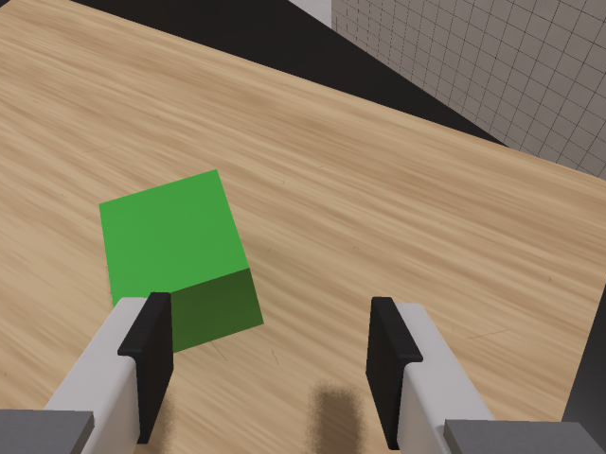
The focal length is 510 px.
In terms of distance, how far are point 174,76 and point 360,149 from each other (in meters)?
0.126

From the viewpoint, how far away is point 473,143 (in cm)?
26.7

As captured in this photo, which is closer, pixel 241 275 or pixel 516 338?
pixel 241 275

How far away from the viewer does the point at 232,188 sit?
0.257 m

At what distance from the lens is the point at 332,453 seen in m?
0.187

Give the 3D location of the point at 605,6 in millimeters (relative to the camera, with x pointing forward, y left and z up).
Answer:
(539, -303, 223)

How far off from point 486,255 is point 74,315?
0.183m

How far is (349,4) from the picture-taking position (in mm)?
848

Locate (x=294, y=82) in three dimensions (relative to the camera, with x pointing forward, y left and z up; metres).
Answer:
(0.299, 0.005, 0.084)

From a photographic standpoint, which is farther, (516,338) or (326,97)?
(326,97)

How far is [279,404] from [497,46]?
24.12 inches

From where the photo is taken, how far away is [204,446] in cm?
18.9

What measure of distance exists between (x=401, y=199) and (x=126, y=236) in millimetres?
130

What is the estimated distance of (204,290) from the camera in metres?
0.178

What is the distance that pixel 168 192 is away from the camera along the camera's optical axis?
0.196m

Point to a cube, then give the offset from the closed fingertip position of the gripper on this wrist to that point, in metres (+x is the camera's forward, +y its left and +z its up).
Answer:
(182, 257), offset (0.035, 0.033, 0.019)

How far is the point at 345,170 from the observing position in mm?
261
